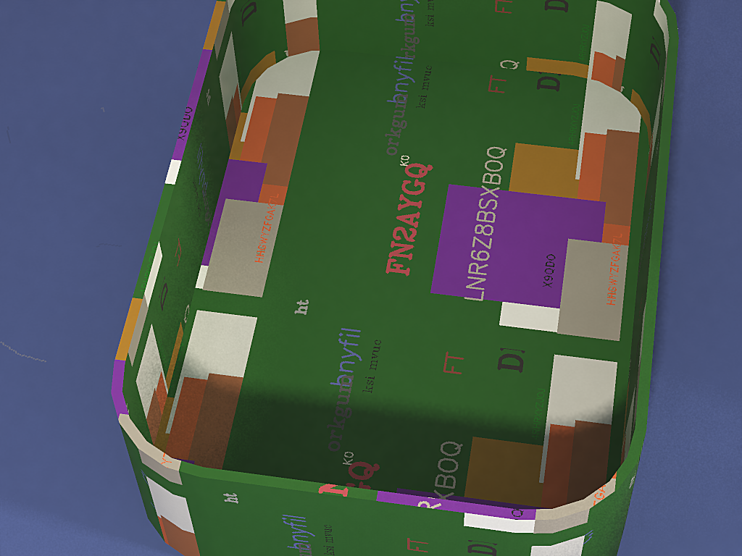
From the camera, how far is the spot at (700,299)? Tell me briefly.
Maybe 505 millimeters.
From where this photo was taken, how far away is the spot at (622,274)? Answer in a sentence.
I'd say 507 millimeters.
How far apart, point to point, are the spot at (640,320) and the spot at (474,235)? Tell me briefly.
Straight line: 73 millimeters.
What's the camera's distance to the spot at (209,361)? Tell me briefly.
493 millimeters or so.
